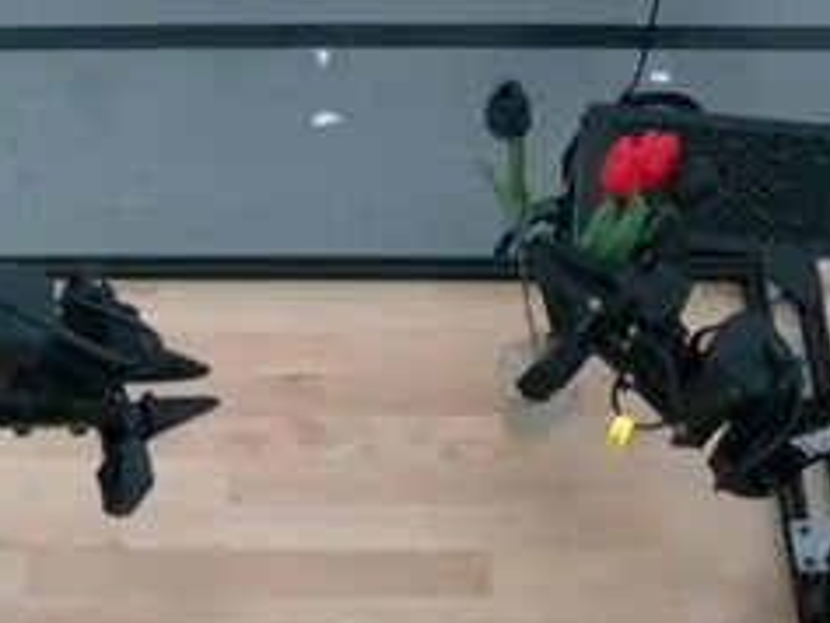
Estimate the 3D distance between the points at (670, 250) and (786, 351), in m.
0.138
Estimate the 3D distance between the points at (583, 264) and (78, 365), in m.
0.427
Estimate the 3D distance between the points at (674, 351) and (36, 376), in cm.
49.5
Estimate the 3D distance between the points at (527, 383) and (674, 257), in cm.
16.6
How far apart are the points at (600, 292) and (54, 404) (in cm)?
45.9
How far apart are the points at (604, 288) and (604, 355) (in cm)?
5.7
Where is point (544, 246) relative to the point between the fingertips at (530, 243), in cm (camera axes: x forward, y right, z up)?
-0.6, 1.1, -0.4
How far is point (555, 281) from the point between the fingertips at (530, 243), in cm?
4.3
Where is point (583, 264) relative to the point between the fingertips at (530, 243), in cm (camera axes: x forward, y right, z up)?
-1.0, 4.1, -1.9
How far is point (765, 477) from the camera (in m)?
0.883
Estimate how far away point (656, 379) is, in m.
0.894
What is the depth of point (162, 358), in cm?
81.8
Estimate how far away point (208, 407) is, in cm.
82.3
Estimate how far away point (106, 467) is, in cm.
75.6
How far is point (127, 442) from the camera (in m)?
0.745
